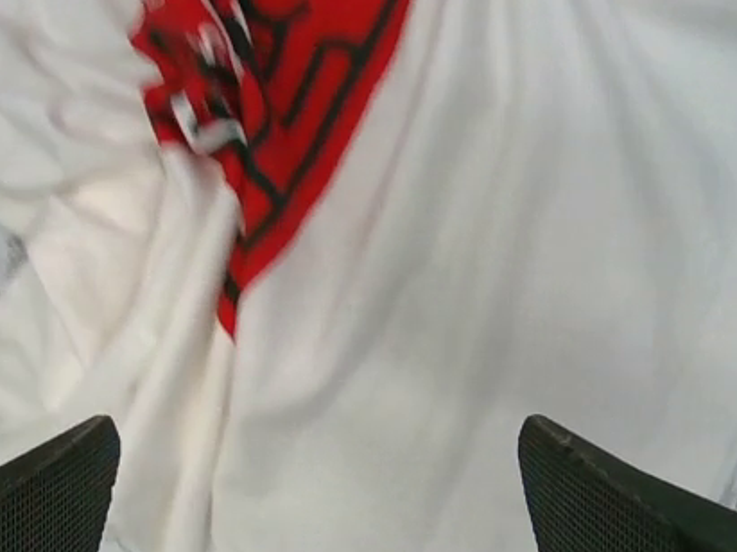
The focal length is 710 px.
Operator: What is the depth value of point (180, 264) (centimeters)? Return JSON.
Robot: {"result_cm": 27.8}
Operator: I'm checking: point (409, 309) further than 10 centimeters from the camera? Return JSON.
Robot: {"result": true}
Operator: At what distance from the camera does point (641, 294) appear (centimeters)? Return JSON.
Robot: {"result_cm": 26.5}
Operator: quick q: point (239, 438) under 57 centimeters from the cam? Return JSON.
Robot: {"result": true}
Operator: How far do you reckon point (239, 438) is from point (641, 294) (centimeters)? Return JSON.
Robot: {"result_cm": 16.4}
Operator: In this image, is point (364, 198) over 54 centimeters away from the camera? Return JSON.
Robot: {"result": false}
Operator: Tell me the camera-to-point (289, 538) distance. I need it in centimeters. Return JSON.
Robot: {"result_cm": 29.5}
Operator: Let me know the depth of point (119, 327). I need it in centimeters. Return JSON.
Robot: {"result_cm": 29.6}
